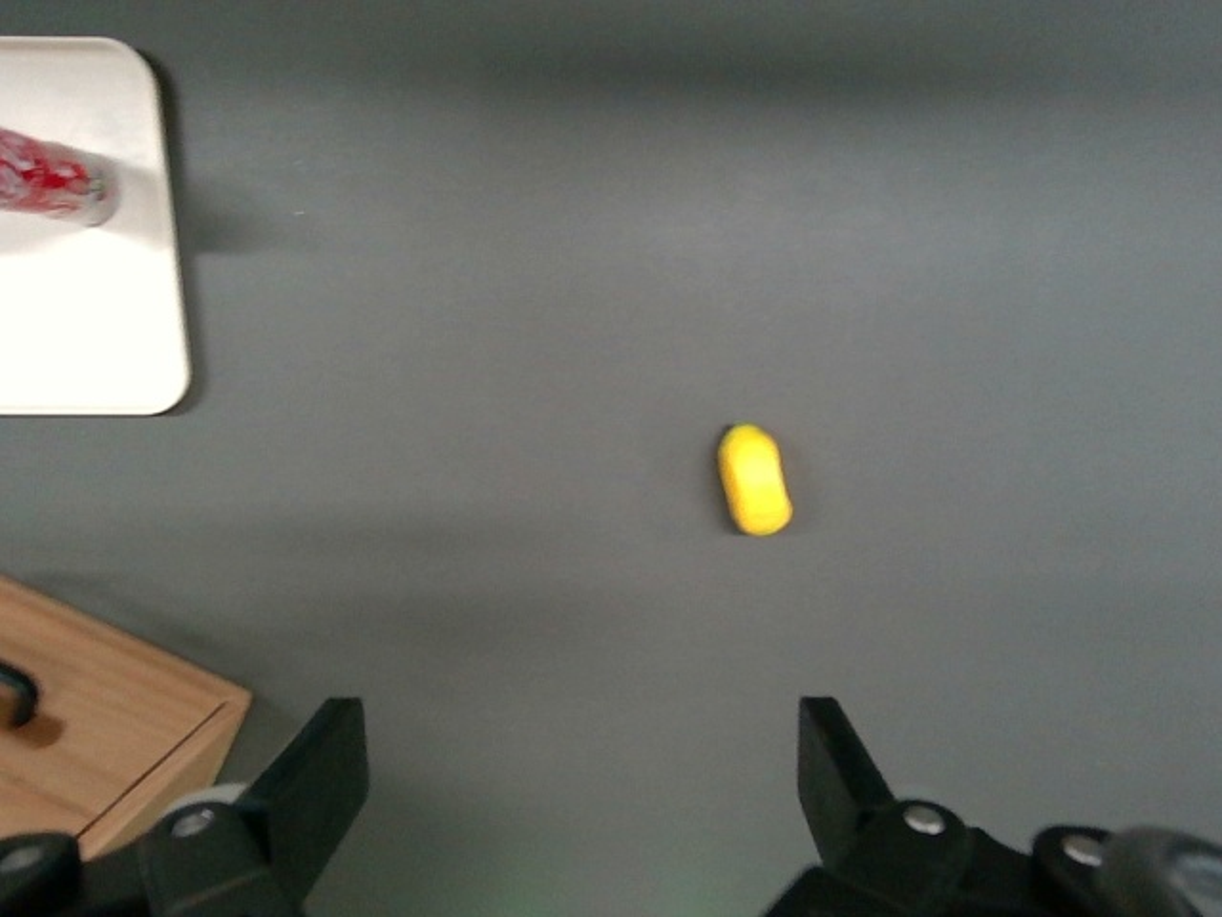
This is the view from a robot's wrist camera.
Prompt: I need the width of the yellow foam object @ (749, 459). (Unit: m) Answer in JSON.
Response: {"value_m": 0.045}

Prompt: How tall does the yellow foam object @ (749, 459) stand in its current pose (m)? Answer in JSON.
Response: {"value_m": 0.054}

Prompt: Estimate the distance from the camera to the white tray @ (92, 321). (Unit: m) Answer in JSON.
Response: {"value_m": 0.559}

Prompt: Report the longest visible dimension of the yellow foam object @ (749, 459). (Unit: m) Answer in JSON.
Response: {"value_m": 0.084}

